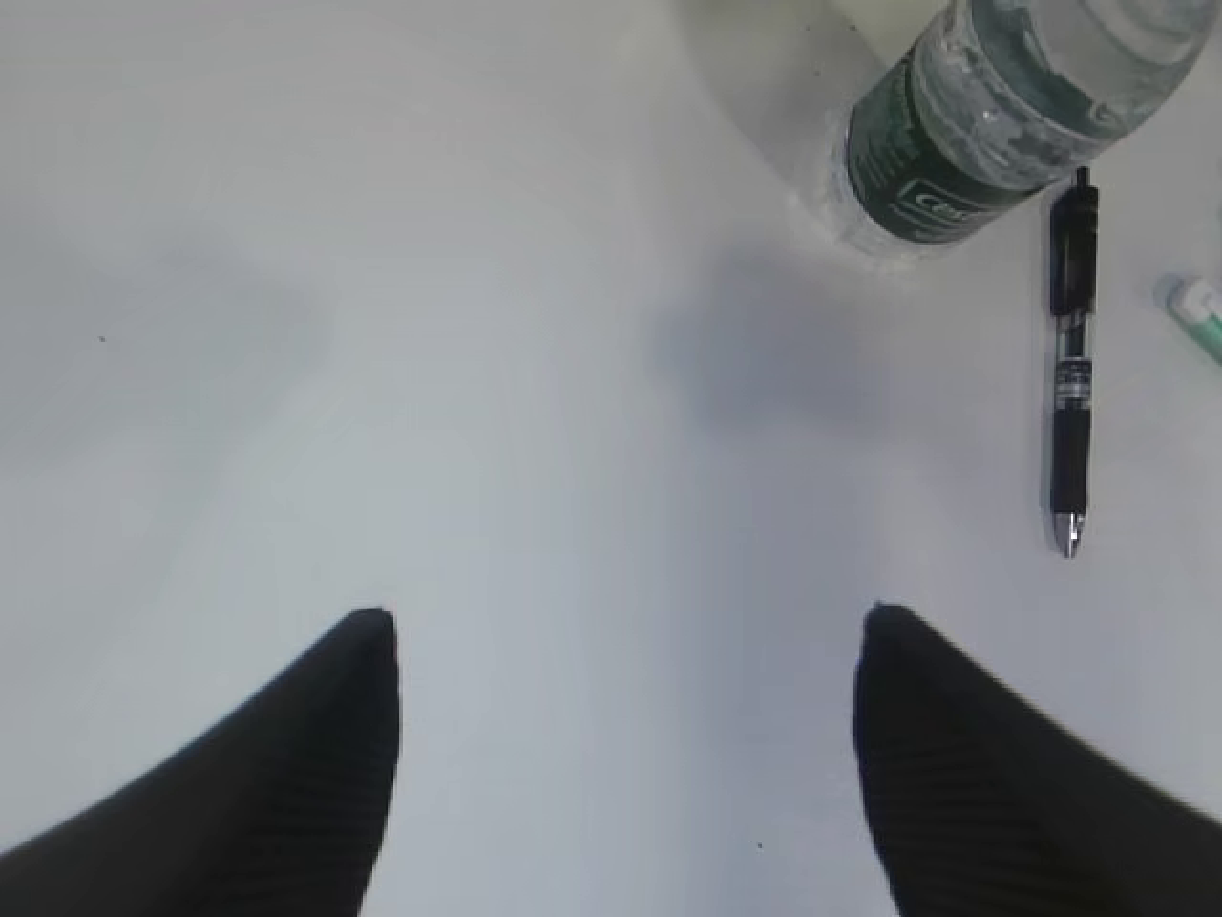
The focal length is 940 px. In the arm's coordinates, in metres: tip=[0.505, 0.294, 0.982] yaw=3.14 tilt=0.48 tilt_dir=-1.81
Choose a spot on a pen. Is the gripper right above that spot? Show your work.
Pen: at (1075, 214)
Where the gripper would land: (545, 577)
Offset right in the picture ≈ 0.197 m
Offset up in the picture ≈ 0.136 m
Picture right, in the arm's axes = (cos(yaw), sin(yaw)) = (cos(3.14), sin(3.14)) = (-1.000, 0.002)
Picture up, in the arm's axes = (-sin(yaw), cos(yaw)) = (-0.002, -1.000)
Move = offset right × picture right + offset up × picture up = 0.197 × (-1.000, 0.002) + 0.136 × (-0.002, -1.000) = (-0.197, -0.136) m
New position = tip + move = (0.505, 0.294) + (-0.197, -0.136) = (0.308, 0.158) m
Distance to move = √((-0.197)² + (-0.136)²) = 0.239 m
Lined up (within 0.02 m)? 0.239 ≥ 0.02, so no
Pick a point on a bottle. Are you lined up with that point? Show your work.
Bottle: at (1012, 90)
Where the gripper would land: (545, 577)
Offset right in the picture ≈ 0.112 m
Offset up in the picture ≈ 0.130 m
Picture right, in the arm's axes = (cos(yaw), sin(yaw)) = (cos(3.14), sin(3.14)) = (-1.000, 0.002)
Picture up, in the arm's axes = (-sin(yaw), cos(yaw)) = (-0.002, -1.000)
Move = offset right × picture right + offset up × picture up = 0.112 × (-1.000, 0.002) + 0.130 × (-0.002, -1.000) = (-0.112, -0.130) m
New position = tip + move = (0.505, 0.294) + (-0.112, -0.130) = (0.393, 0.164) m
Distance to move = √((-0.112)² + (-0.130)²) = 0.172 m
Lined up (within 0.02 m)? 0.172 ≥ 0.02, so no
